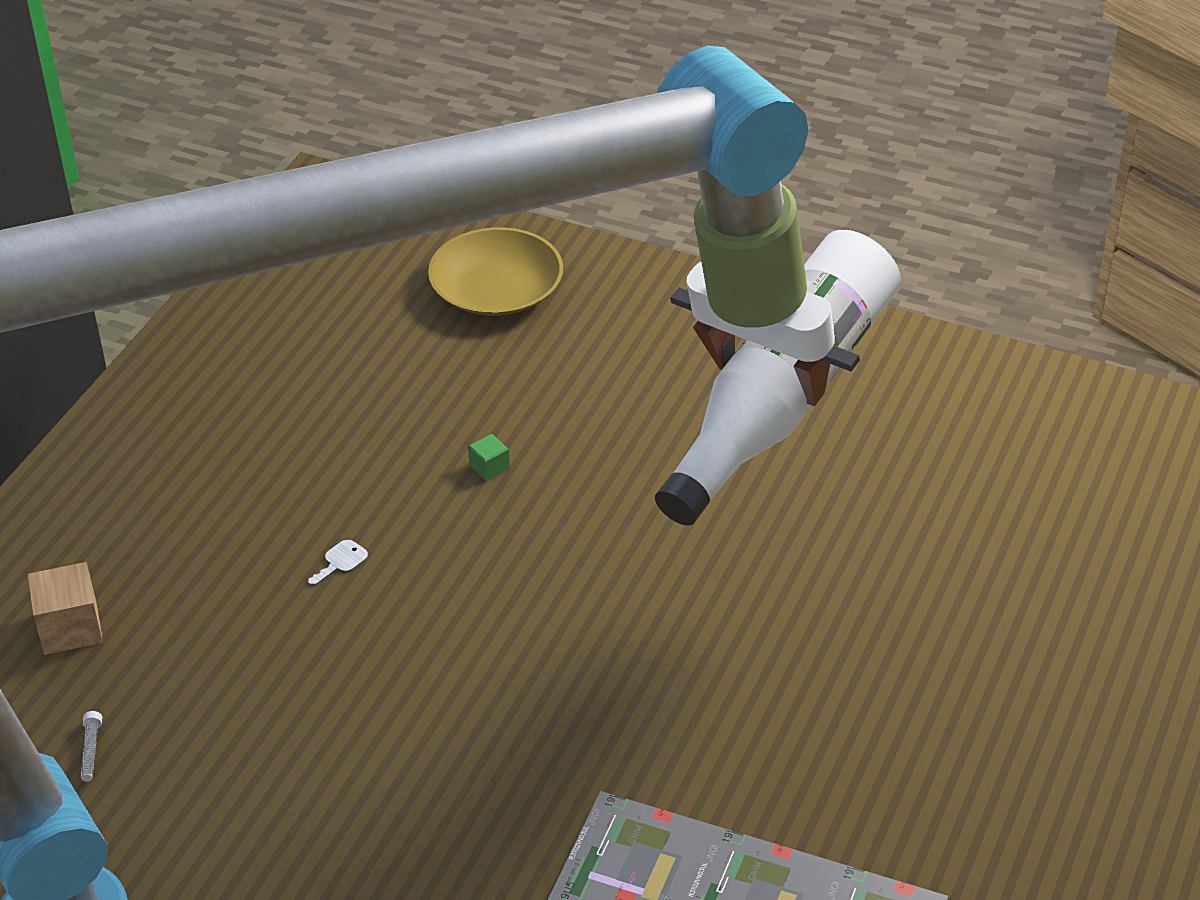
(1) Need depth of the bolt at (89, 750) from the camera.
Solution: 148 centimetres
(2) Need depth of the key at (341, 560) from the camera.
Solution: 162 centimetres
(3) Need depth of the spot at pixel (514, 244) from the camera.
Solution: 186 centimetres
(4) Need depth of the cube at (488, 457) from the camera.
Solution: 166 centimetres
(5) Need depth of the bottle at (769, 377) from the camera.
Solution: 142 centimetres
